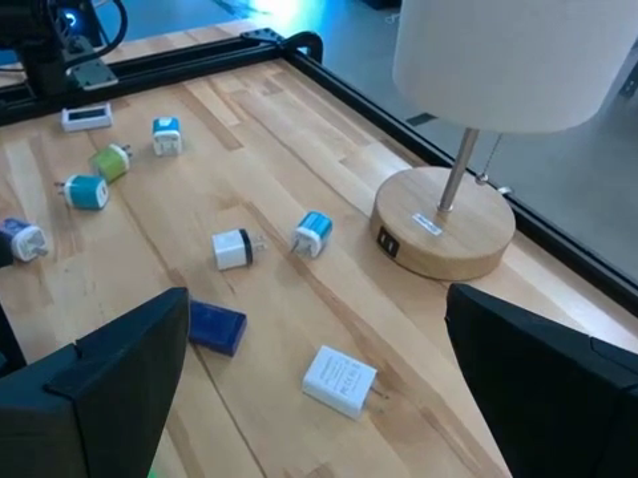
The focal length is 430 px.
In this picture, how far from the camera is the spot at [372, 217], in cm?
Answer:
45.8 centimeters
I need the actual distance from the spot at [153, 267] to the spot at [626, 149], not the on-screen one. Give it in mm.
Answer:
2673 millimeters
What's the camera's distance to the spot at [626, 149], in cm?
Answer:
236.0 centimeters
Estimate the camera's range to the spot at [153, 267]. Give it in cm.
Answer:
40.7 centimeters
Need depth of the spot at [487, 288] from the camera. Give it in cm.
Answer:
42.8 centimeters
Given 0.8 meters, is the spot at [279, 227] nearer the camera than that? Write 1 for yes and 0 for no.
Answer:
1
